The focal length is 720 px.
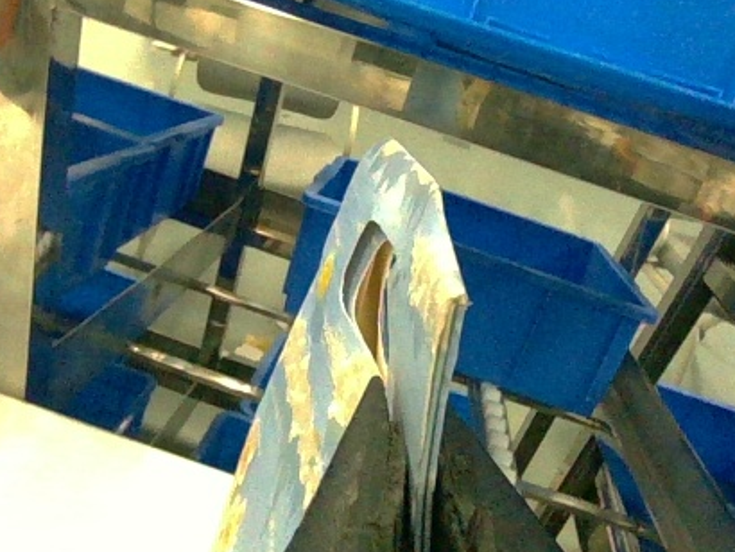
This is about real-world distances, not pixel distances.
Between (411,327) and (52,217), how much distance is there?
1.525ft

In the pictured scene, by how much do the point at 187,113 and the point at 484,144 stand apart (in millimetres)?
872

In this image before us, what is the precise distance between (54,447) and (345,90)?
35.2cm

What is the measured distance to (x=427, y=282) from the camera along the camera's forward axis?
9.2 cm

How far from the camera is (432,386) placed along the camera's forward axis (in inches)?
3.23

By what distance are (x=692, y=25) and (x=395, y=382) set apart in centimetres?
34.7

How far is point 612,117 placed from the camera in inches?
14.97

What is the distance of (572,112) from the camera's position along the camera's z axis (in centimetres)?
37.6

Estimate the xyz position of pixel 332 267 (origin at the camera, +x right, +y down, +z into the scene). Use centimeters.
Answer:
(-0.7, -0.2, 15.1)

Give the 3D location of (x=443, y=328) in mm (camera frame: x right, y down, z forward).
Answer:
(9, 6, 82)

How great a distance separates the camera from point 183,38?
15.25 inches

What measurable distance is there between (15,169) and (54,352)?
0.195 meters

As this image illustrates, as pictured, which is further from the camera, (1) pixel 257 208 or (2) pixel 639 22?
(1) pixel 257 208

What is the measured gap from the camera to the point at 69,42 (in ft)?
1.396

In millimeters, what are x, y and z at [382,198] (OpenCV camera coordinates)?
(3, -14, 132)

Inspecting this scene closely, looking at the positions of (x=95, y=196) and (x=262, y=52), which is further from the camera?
(x=95, y=196)

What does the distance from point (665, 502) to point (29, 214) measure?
29.54 inches

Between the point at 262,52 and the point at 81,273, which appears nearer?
the point at 262,52

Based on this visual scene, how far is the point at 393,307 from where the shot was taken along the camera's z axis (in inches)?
4.19

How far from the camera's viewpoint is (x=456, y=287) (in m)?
0.085

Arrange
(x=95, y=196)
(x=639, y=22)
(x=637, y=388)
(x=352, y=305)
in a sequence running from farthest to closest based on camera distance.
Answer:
1. (x=637, y=388)
2. (x=95, y=196)
3. (x=639, y=22)
4. (x=352, y=305)

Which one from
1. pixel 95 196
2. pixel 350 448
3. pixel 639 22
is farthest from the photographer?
pixel 95 196

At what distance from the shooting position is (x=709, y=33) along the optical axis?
36.5cm
